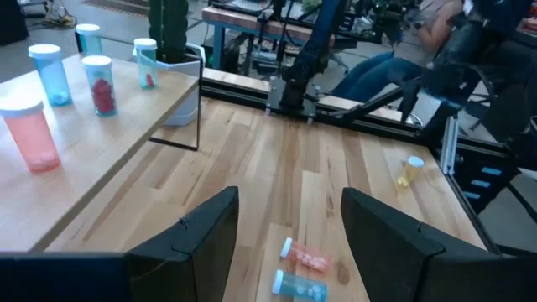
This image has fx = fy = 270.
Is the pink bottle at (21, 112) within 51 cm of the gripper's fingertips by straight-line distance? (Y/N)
Y.
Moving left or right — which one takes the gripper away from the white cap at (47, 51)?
Right.
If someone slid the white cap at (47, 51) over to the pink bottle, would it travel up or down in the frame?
Down.
